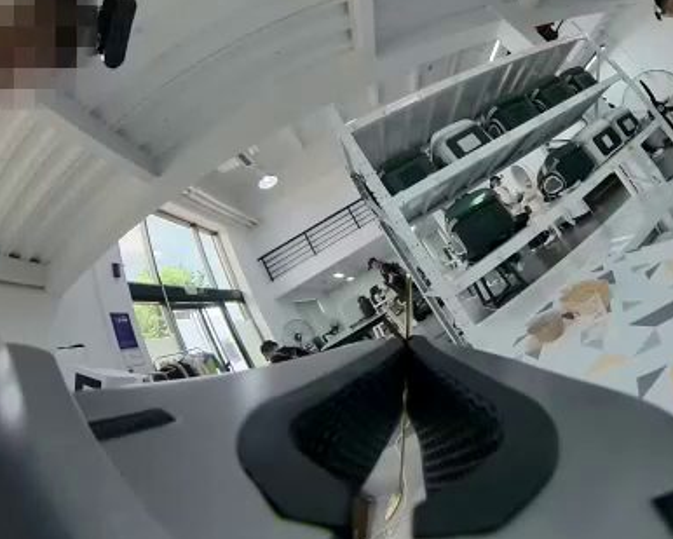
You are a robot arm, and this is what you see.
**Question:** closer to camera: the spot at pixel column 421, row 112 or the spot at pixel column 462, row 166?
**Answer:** the spot at pixel column 462, row 166

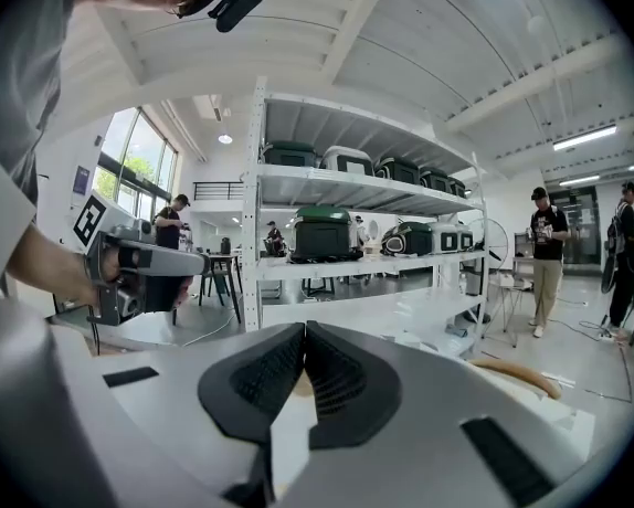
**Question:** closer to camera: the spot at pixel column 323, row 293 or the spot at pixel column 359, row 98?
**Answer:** the spot at pixel column 359, row 98

